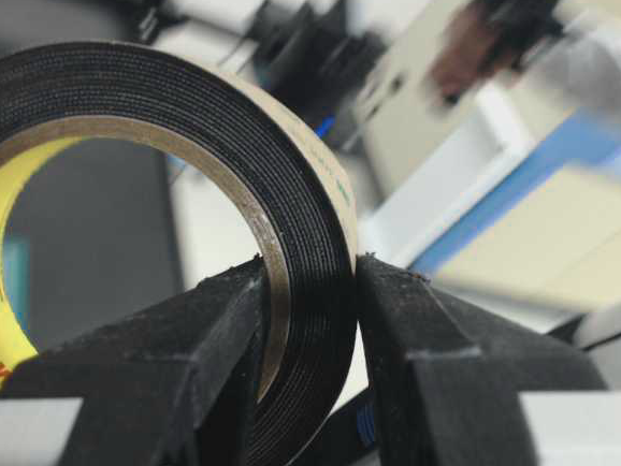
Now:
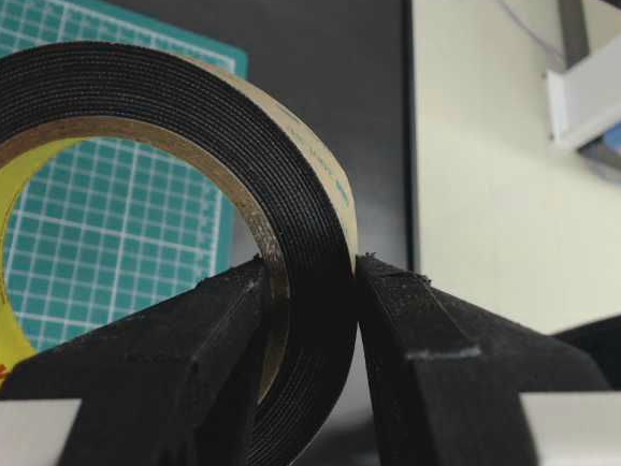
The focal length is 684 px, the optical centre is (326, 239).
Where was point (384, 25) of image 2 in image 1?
[151, 206]
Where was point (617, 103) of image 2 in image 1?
[420, 232]
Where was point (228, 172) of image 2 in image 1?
moved
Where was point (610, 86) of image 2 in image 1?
[412, 218]
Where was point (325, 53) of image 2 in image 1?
[97, 237]
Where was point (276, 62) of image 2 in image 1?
[52, 252]
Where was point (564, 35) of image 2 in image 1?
[369, 180]
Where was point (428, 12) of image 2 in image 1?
hidden
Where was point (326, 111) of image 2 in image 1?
[101, 286]
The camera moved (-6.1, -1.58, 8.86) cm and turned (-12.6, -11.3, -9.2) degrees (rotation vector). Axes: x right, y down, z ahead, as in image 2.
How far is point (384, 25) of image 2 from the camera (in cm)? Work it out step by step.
In image 1: (151, 206)
Lens distortion: small
Corrected for the turn = (151, 206) rotated by (12.6, 11.3, 9.2) degrees = (305, 37)
Parallax in x = 305 - 384 = -79 px
Pixels from centre = 305 - 326 = -21 px
Depth = (focal length × move right - pixels from centre × move ahead) / parallax = (684 × (-6.1) - (-21) × 8.86) / (-79) = (-4172.4 - (-186.06)) / (-79) = -3986.34 / (-79) = 50.5 cm
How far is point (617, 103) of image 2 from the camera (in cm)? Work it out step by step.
In image 1: (420, 232)
Lens distortion: small
Corrected for the turn = (420, 232) rotated by (12.6, 11.3, 9.2) degrees = (580, 103)
Parallax in x = 580 - 617 = -37 px
Pixels from centre = 580 - 326 = 254 px
Depth = (focal length × move right - pixels from centre × move ahead) / parallax = (684 × (-6.1) - 254 × 8.86) / (-37) = (-4172.4 - 2250.44) / (-37) = -6422.84 / (-37) = 173.6 cm
